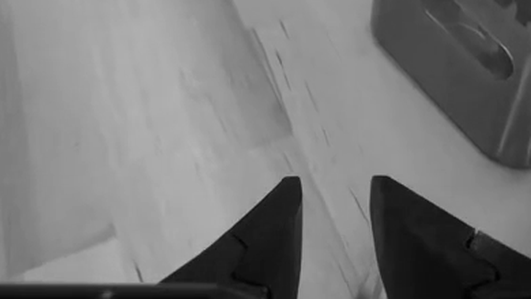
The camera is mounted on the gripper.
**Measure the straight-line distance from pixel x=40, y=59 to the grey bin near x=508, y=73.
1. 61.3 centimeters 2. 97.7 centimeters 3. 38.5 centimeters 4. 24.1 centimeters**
4

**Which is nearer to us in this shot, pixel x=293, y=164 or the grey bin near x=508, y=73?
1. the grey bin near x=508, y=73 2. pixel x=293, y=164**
1

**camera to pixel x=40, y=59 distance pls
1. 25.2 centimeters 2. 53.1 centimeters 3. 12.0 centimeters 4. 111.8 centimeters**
1

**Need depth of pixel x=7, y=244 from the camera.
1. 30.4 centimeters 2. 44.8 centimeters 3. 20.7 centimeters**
3

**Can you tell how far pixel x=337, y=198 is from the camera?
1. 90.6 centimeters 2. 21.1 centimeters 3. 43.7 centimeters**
2

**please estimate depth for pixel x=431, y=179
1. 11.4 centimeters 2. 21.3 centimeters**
2

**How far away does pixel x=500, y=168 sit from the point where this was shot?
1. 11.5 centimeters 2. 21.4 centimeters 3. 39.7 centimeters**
2

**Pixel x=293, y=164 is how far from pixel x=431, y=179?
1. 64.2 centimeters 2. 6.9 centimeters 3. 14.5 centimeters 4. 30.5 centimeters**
2

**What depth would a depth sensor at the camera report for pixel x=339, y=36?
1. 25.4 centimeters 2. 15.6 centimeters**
1

